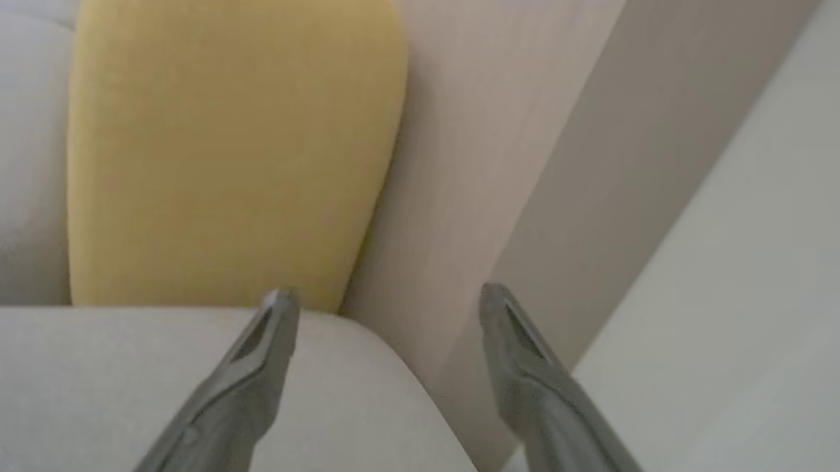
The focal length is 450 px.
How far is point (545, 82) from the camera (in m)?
0.34
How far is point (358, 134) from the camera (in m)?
0.44
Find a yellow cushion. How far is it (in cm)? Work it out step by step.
Location: (240, 58)
Opposite edges: (71, 101), (399, 114)
Span in the image = √((399 − 71)² + (114 − 101)²) = 328 px
Actual span ≈ 29.0 cm
Depth = focal length × actual span / span in the image = 450 × 29.0 / 328 = 39.8 cm
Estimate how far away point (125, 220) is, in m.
0.41
